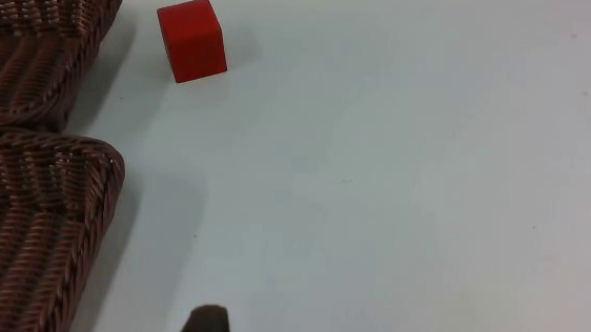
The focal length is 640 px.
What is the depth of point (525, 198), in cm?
47.1
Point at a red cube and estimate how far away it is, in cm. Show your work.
Position in the image: (191, 40)
Edge pixels: (184, 2), (203, 77)
Apparent size = √((203 - 184)² + (77 - 2)²) = 77 px
True size ≈ 6.9 cm
Depth = focal length × true size / apparent size = 640 × 6.9 / 77 = 57.4 cm
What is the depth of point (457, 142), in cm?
51.1
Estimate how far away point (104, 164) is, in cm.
43.7
